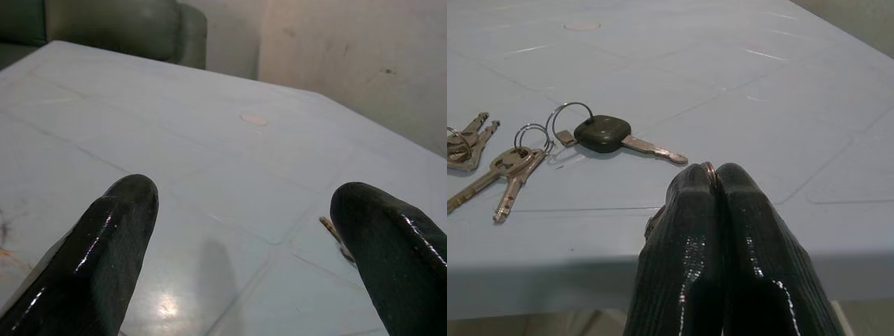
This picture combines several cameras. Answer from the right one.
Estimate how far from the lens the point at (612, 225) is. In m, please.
0.156 m.

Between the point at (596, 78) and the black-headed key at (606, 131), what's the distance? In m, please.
0.111 m.

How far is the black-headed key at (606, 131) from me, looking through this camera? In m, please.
0.211 m.

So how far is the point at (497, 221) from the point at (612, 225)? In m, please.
0.056 m.

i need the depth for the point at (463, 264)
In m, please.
0.138 m.

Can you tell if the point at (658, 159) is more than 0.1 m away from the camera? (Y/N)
Y.

